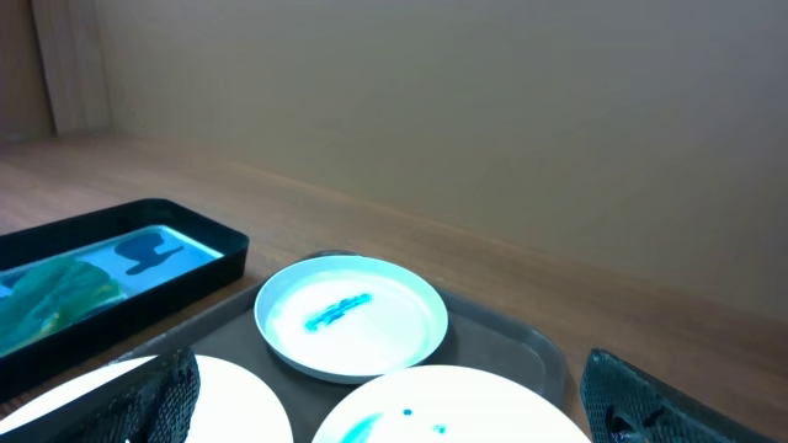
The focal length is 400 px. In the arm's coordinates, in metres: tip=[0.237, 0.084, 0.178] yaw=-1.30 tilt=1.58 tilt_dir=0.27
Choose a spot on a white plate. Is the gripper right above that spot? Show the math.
White plate: pixel (362, 343)
Going straight down, the gripper lands: below the picture
Offset right in the picture ≈ -0.003 m
Offset up in the picture ≈ 0.216 m
Picture right, in the arm's axes = (cos(yaw), sin(yaw)) = (cos(-1.30), sin(-1.30)) = (0.267, -0.964)
Picture up, in the arm's axes = (-sin(yaw), cos(yaw)) = (0.964, 0.267)
Move = offset right × picture right + offset up × picture up = -0.003 × (0.267, -0.964) + 0.216 × (0.964, 0.267) = (0.207, 0.061) m
New position = tip + move = (0.237, 0.084) + (0.207, 0.061) = (0.444, 0.145) m
Length of the move = √(0.207² + 0.061²) = 0.216 m
Lined up (within 0.02 m)? 0.216 ≥ 0.02, so no
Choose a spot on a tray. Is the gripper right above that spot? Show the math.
Tray: pixel (494, 343)
Going straight down, the gripper lands: below the picture
Offset right in the picture ≈ 0.127 m
Offset up in the picture ≈ 0.240 m
Picture right, in the arm's axes = (cos(yaw), sin(yaw)) = (cos(-1.30), sin(-1.30)) = (0.267, -0.964)
Picture up, in the arm's axes = (-sin(yaw), cos(yaw)) = (0.964, 0.267)
Move = offset right × picture right + offset up × picture up = 0.127 × (0.267, -0.964) + 0.240 × (0.964, 0.267) = (0.265, -0.058) m
New position = tip + move = (0.237, 0.084) + (0.265, -0.058) = (0.502, 0.026) m
Length of the move = √(0.265² + (-0.058)²) = 0.271 m
Lined up (within 0.02 m)? 0.271 ≥ 0.02, so no
